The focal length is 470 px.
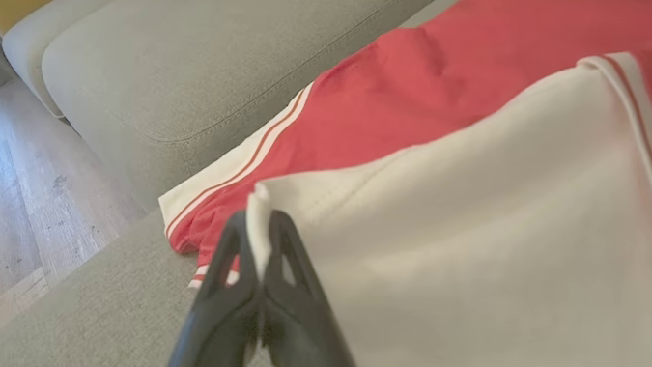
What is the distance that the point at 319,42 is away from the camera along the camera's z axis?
0.549 m

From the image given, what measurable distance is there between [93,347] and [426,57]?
0.845ft

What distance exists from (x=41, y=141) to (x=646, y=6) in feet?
6.306

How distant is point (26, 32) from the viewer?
1622 millimetres

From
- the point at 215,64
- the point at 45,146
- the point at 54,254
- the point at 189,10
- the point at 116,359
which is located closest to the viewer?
the point at 116,359

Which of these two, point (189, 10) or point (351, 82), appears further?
point (189, 10)

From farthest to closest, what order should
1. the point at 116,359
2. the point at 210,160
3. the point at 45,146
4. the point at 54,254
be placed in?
the point at 45,146
the point at 54,254
the point at 210,160
the point at 116,359

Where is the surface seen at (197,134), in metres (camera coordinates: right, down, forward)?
(-0.138, -0.053, 0.493)

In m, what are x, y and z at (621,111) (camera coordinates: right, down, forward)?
(0.091, -0.022, 0.158)

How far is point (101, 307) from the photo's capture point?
25.0cm

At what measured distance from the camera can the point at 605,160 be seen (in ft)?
0.509

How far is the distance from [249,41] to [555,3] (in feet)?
1.154

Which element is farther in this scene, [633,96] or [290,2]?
[290,2]

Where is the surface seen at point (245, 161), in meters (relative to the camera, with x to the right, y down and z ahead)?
(-0.051, -0.014, 0.294)

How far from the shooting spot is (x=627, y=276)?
14.4 cm

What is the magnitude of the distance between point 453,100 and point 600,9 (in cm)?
11.3

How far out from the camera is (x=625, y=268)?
0.145m

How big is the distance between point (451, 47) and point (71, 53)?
93.0cm

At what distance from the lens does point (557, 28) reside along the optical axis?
0.974ft

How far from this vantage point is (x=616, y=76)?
162mm

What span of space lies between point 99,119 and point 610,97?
701 mm

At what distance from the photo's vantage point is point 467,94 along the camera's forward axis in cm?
27.2

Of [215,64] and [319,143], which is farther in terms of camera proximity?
[215,64]
